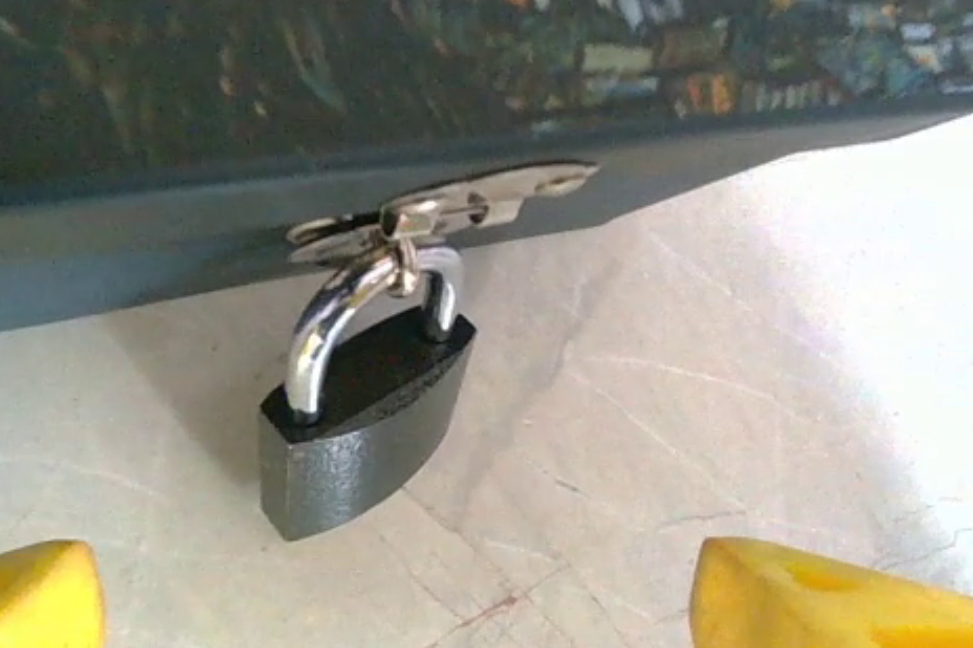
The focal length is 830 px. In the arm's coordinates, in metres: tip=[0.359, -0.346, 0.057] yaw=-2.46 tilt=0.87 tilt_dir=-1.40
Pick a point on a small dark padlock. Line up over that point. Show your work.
Small dark padlock: pixel (361, 426)
Where the gripper would land: (272, 567)
Gap right in the image ≈ -0.001 m
Gap up in the image ≈ 0.018 m
Image right, in the arm's axes = (cos(yaw), sin(yaw)) = (cos(-2.46), sin(-2.46)) = (-0.777, -0.630)
Image up, in the arm's axes = (-sin(yaw), cos(yaw)) = (0.630, -0.777)
Move = gap right * image right + gap up * image up = -0.001 * (-0.777, -0.630) + 0.018 * (0.630, -0.777) = (0.012, -0.013) m
New position = tip + move = (0.359, -0.346) + (0.012, -0.013) = (0.371, -0.359) m
Distance to move = sqrt(0.012^2 + (-0.013)^2) = 0.018 m
Lined up to begin with (within 0.02 m)? 0.018 < 0.02, so yes
